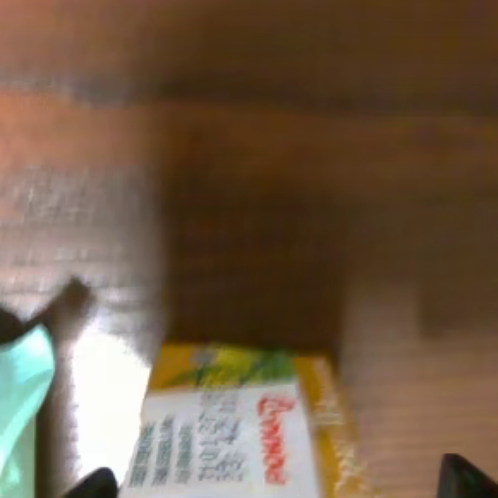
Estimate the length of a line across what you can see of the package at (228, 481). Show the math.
Real span ≈ 3.3 cm
Edge pixels: (126, 481), (368, 481)
Span in the image = 368 − 126 = 242 px
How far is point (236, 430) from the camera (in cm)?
8.6
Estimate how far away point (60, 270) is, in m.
0.11
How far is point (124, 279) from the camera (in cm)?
11.4
